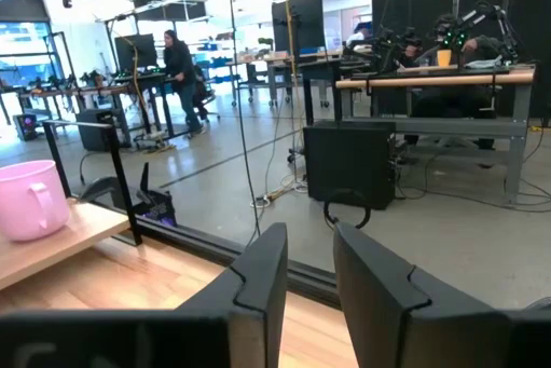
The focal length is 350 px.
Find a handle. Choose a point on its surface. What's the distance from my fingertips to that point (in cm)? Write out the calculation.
Where the fingertips would meet: pixel (315, 236), depth ≈ 10.9 cm
Handle: pixel (39, 189), depth ≈ 44.2 cm
Forward = object depth − fingertip depth = 44.2 − 10.9 = 33.3 cm
Right of the fingertips ≈ -31.9 cm
Down from the fingertips ≈ -0.2 cm
Straight-line distance = √(forward² + right² + down²) = √(33.3² + (-31.9)² + (-0.2)²) = 46.1 cm
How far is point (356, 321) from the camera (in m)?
0.085
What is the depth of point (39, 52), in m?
4.640
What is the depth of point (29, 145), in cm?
467.5
